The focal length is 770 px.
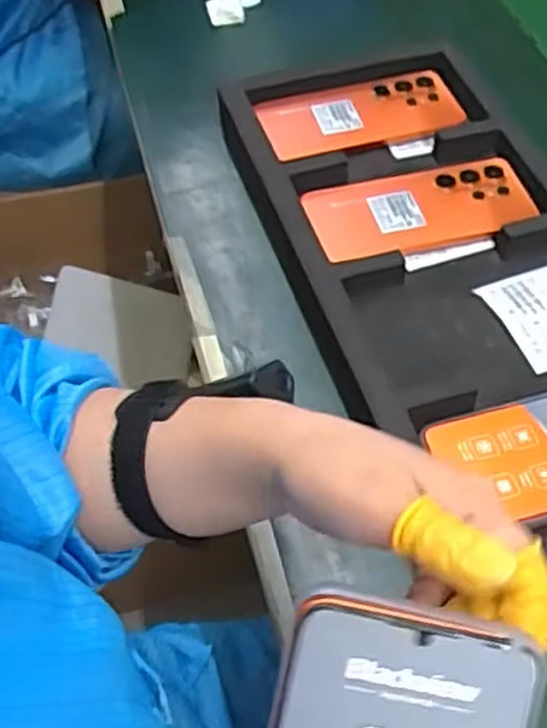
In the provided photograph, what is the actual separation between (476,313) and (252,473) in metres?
0.297

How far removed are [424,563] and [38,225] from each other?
869mm

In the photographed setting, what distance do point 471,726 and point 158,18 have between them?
76.9 cm

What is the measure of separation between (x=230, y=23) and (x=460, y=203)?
34.5 cm

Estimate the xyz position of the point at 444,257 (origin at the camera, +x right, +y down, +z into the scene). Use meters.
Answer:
(0.128, -0.077, 0.576)

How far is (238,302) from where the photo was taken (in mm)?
562

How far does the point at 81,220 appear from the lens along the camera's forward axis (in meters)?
1.009

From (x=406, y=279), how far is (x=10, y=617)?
385 mm

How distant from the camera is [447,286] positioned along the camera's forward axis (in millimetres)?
562

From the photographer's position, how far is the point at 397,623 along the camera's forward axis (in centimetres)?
22.6

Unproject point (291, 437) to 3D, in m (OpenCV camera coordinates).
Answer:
(0.007, 0.029, 0.290)

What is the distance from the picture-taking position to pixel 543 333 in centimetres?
52.2

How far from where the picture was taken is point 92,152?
3.682ft

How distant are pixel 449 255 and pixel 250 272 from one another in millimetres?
149

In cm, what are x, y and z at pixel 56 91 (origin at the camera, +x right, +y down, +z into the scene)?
(-28.8, -35.8, 105.5)

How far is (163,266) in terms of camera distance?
1.076 m

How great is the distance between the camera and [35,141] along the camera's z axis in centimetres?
109.8

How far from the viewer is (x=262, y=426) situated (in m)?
0.302
